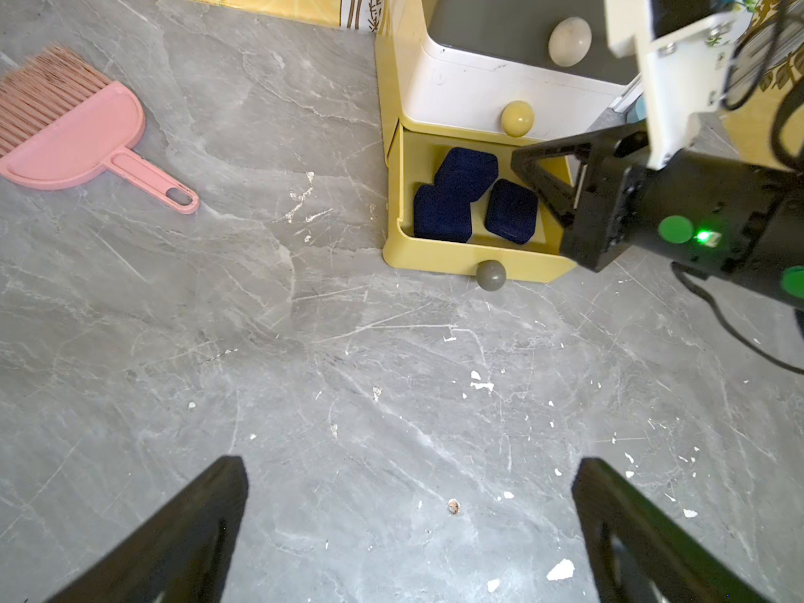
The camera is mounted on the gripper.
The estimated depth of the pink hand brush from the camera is 306 millimeters.
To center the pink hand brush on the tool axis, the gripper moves 306 millimeters to the left and 60 millimeters up.
